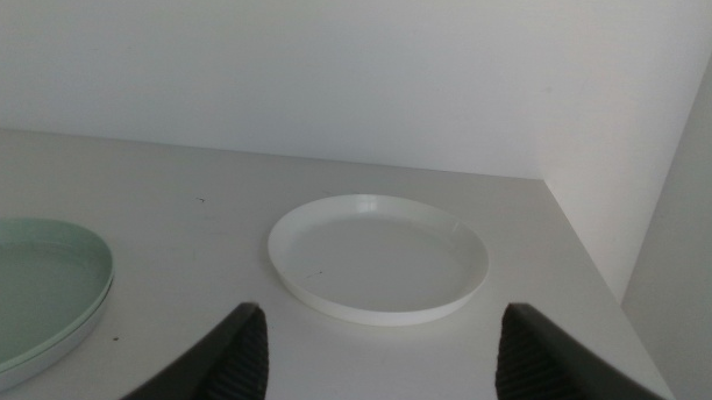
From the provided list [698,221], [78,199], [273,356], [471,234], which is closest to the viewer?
[273,356]

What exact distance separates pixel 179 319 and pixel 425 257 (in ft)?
0.69

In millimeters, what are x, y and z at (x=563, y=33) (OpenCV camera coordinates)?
(224, -180, 572)

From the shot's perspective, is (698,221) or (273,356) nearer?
(273,356)

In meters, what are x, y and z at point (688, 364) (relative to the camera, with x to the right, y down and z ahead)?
(0.360, 0.178, 0.574)

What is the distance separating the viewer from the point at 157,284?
15.91 inches

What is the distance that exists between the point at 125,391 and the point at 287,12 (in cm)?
42.9

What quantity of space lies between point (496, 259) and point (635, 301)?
0.33m

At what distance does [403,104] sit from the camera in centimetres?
62.3

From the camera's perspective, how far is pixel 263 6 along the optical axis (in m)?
0.58

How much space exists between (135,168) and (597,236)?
574 mm

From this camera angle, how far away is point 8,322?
1.141 feet

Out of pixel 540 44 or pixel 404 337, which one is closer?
pixel 404 337

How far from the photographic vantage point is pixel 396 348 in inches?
14.07

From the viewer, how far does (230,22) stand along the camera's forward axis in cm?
59.6

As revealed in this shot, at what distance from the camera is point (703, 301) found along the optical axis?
557 mm

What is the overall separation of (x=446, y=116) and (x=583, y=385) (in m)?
0.56

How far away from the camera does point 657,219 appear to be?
651 mm

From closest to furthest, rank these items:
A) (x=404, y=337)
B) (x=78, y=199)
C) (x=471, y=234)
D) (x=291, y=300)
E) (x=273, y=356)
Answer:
(x=273, y=356), (x=404, y=337), (x=291, y=300), (x=471, y=234), (x=78, y=199)

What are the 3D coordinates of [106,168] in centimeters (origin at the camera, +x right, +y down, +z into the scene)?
(-28.2, -3.6, 59.4)

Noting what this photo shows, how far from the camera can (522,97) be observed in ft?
1.99

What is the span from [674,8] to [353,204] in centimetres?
39.3
